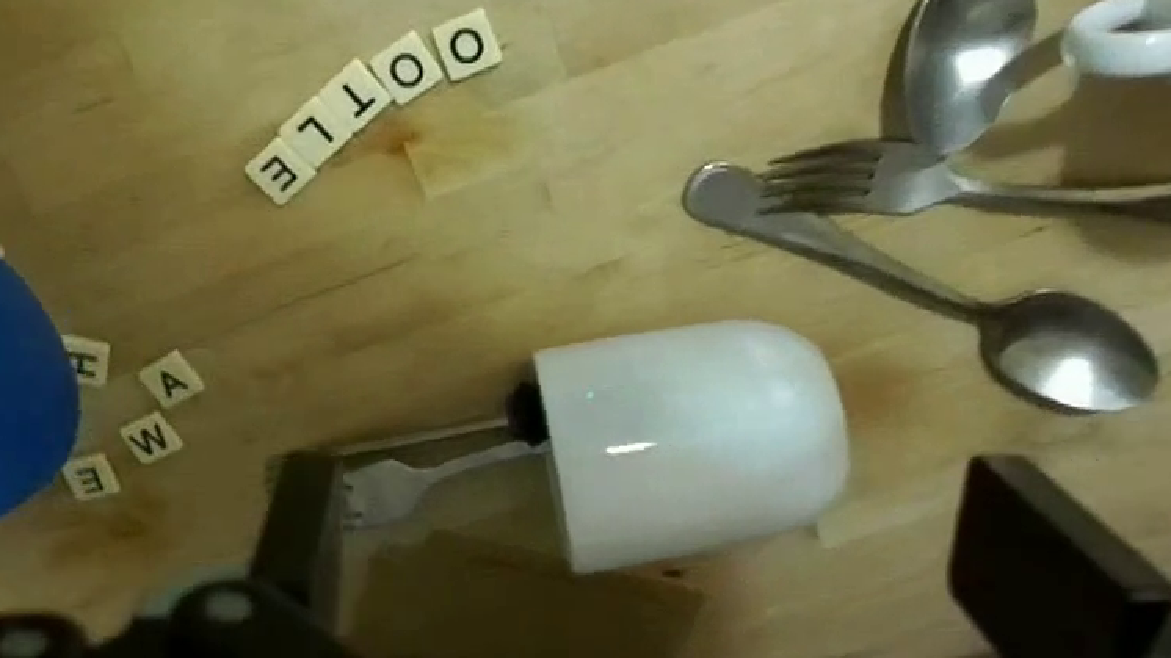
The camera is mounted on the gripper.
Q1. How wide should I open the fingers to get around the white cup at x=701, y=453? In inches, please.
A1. 3.9 in

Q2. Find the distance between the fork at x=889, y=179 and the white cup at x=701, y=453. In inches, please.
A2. 4.7 in

